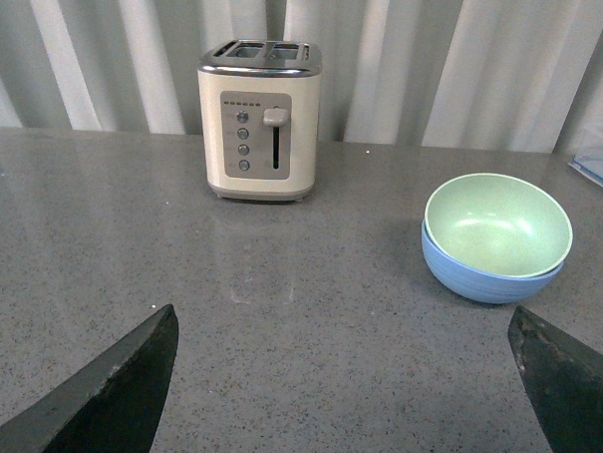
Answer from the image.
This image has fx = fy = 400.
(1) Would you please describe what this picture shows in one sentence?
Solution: A cream and silver toaster stands near a pale curtain at the back of a grey surface, with a light green bowl nested in a light blue one to the right and dark gripper fingers at the lower corners.
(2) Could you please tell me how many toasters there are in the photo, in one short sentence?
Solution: There is one toaster.
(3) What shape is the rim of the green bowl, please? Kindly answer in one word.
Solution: Round
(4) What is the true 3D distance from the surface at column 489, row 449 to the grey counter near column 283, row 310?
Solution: 0.20 meters.
